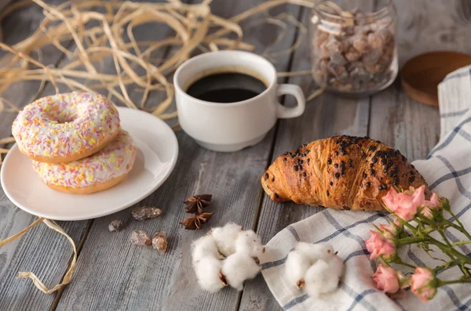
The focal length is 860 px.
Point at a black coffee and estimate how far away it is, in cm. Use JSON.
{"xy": [226, 88], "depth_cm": 77.3}
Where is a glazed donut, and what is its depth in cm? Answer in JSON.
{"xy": [65, 127], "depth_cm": 67.4}
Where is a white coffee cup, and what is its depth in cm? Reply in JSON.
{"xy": [236, 113], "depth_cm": 72.8}
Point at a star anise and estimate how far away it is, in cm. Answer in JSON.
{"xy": [196, 221], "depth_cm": 68.1}
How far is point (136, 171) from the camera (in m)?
0.725
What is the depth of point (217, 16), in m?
0.971
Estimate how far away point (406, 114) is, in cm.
80.2
